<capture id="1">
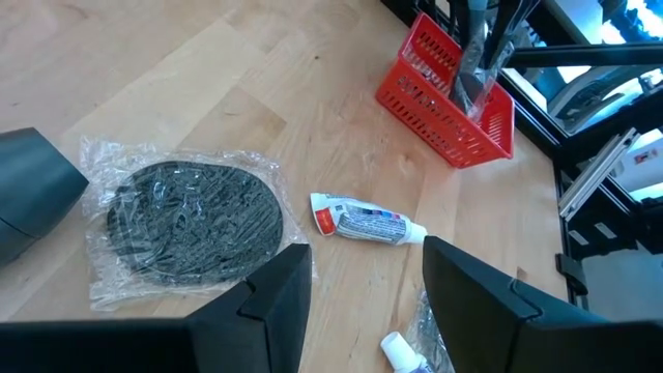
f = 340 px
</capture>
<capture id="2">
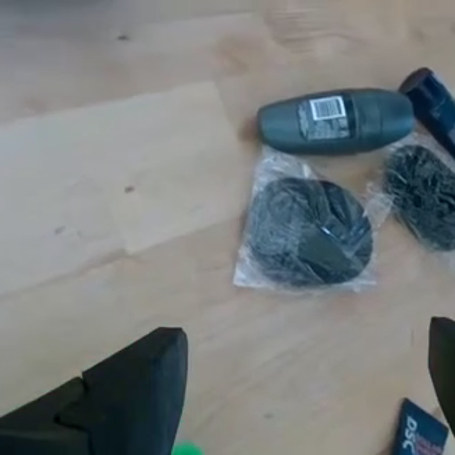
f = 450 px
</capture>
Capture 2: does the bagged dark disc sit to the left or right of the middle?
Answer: Right
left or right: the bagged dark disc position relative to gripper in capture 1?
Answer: Left
